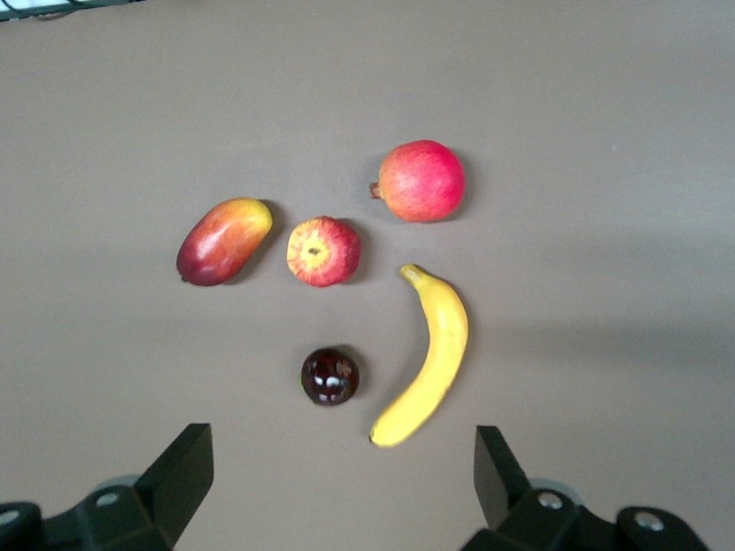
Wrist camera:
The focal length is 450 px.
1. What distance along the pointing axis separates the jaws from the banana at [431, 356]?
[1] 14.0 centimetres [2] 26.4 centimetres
2
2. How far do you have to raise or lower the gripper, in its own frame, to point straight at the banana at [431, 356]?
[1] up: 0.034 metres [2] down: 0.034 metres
2
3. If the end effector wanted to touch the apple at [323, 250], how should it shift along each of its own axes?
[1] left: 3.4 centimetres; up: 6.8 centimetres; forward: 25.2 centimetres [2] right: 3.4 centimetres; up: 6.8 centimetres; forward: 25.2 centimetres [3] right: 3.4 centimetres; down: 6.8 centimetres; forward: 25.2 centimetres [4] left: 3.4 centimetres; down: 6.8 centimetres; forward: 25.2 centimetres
1
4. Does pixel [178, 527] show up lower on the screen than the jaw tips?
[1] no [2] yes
2
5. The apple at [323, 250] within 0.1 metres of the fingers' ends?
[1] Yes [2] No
2
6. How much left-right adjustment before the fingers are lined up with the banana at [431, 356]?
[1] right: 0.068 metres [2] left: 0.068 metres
1
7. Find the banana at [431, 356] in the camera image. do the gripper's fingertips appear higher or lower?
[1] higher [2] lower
2
